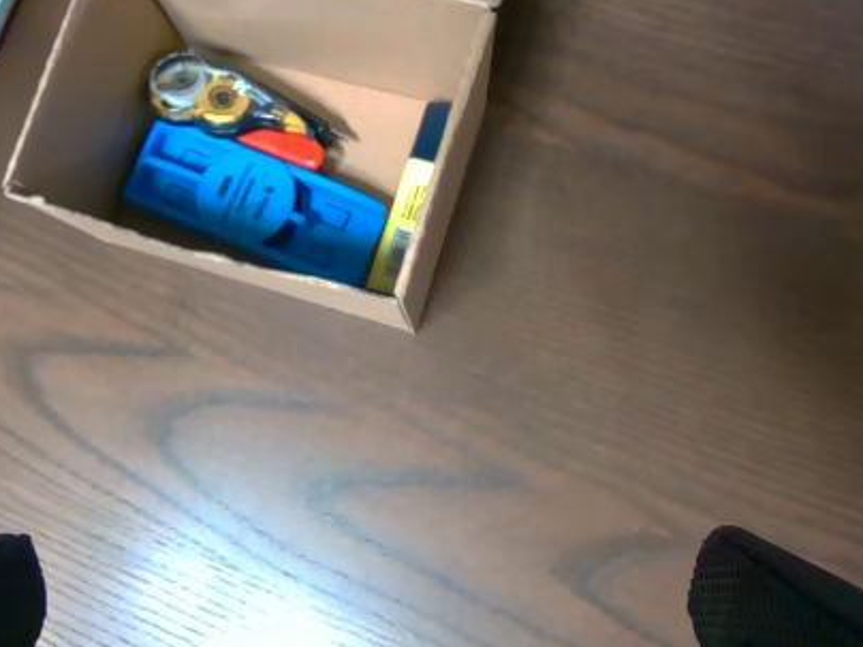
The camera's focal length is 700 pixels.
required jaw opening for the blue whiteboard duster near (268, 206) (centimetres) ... 5.1
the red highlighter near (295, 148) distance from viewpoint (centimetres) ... 37.8
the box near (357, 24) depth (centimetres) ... 34.1
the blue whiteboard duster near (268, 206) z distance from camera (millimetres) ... 370
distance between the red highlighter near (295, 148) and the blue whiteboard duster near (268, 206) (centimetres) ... 3.7
